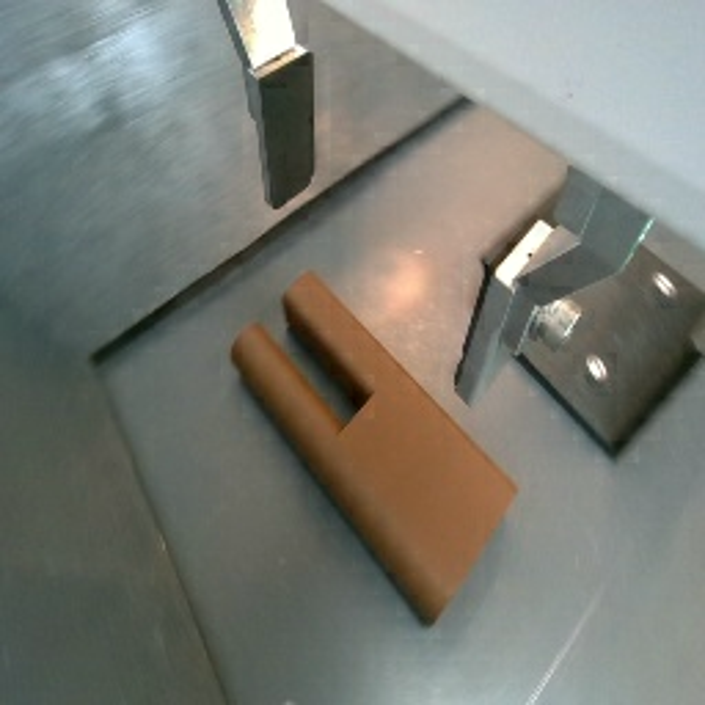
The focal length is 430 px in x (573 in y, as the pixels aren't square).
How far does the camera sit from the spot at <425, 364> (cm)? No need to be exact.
26 centimeters, roughly.
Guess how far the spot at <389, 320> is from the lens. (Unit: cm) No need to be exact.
Its depth is about 28 centimeters.
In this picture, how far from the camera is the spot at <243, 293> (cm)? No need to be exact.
That's 29 centimeters.
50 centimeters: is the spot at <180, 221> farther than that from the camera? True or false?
False.
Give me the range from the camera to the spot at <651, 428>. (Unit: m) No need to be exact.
Looks like 0.24 meters.
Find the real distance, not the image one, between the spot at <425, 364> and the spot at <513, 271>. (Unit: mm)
Straight line: 159 millimeters.
